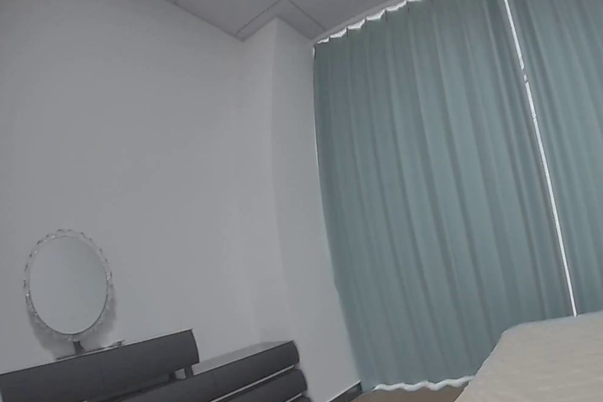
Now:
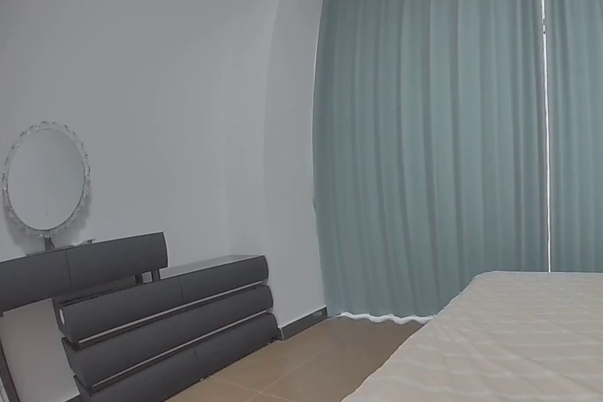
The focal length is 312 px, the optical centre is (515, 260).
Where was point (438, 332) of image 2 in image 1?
[475, 400]
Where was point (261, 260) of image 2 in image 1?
[290, 345]
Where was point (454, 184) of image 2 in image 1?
[467, 243]
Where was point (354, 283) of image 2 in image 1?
[384, 356]
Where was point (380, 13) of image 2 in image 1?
[368, 91]
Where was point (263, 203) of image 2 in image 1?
[285, 289]
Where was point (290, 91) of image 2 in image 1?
[295, 178]
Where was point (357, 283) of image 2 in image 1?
[388, 354]
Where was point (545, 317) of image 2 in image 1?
[579, 365]
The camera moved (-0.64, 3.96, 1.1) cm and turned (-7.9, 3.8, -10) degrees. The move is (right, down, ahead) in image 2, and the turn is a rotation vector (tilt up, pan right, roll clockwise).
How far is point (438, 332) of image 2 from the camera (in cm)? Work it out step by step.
Match in image 1: (475, 400)
Lens distortion: too large to triangulate
Estimated depth: about 81.3 cm
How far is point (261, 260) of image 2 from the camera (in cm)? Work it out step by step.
Match in image 1: (290, 345)
Lens distortion: too large to triangulate
Estimated depth: about 156.1 cm
